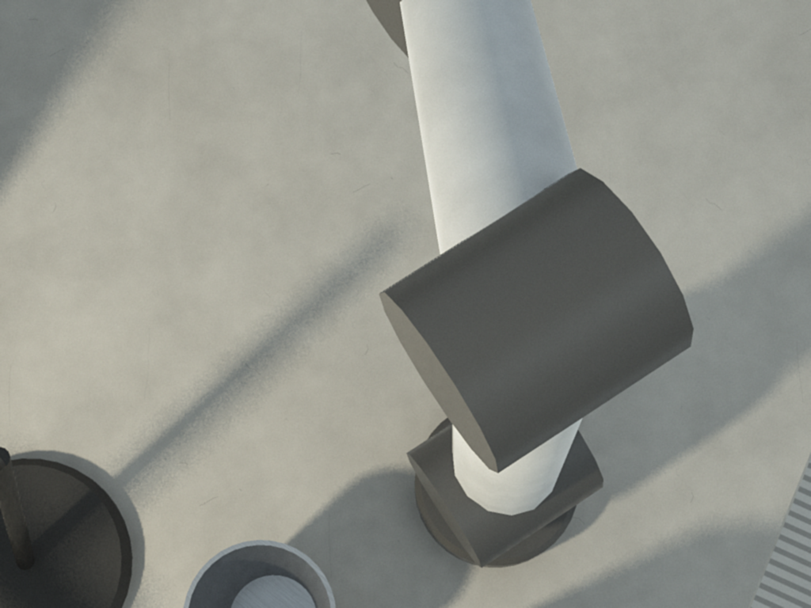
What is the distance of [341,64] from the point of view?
1.089m

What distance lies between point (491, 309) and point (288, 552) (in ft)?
1.370

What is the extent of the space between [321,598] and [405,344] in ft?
1.275

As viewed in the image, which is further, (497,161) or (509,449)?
(497,161)

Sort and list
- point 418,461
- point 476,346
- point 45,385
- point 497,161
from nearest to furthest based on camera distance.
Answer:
point 476,346, point 497,161, point 418,461, point 45,385

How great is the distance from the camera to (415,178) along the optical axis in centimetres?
107.1

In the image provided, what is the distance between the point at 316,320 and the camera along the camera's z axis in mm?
1048

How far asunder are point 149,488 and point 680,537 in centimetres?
35.9

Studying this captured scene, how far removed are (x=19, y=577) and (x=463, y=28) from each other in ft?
1.706

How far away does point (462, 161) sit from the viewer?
614mm

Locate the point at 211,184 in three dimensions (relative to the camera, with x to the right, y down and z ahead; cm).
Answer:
(-13.7, -8.5, 106.9)

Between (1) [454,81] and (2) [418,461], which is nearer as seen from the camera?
(1) [454,81]

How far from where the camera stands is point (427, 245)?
106.0cm

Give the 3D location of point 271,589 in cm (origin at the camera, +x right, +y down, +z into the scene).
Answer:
(-8.9, 18.9, 100.4)

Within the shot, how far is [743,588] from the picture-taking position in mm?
1009

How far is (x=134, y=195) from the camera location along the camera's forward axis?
1.067m

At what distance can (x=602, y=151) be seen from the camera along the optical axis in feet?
3.529

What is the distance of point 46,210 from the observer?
1.065 metres

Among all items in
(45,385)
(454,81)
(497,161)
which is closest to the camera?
(497,161)

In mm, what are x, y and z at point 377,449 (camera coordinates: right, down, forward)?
(-19, 99, 1029)

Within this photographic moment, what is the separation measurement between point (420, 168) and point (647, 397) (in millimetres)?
225

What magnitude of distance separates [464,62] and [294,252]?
421 mm

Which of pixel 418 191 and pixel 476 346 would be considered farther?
pixel 418 191
